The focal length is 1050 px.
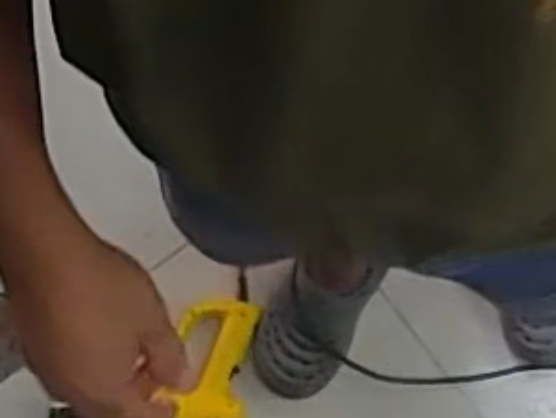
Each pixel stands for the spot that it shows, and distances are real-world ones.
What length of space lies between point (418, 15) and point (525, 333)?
1022 millimetres

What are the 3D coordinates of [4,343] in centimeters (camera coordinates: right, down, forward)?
(-36.4, 18.1, 145.0)

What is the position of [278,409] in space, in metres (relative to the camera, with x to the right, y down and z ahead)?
(0.001, 0.274, 1.429)

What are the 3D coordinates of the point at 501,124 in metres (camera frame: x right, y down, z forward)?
(0.085, -0.032, 0.397)

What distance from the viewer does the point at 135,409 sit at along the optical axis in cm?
57.2

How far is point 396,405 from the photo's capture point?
4.608ft

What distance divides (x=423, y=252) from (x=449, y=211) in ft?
0.41

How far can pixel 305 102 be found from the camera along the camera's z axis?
0.40m

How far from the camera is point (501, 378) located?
53.91 inches

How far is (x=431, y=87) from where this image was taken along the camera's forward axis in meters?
0.38

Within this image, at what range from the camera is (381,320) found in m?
1.37

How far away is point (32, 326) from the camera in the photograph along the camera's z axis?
0.54 metres

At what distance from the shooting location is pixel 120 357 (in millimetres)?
547

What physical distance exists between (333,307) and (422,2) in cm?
104.3

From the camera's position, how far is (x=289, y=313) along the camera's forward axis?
4.438 feet
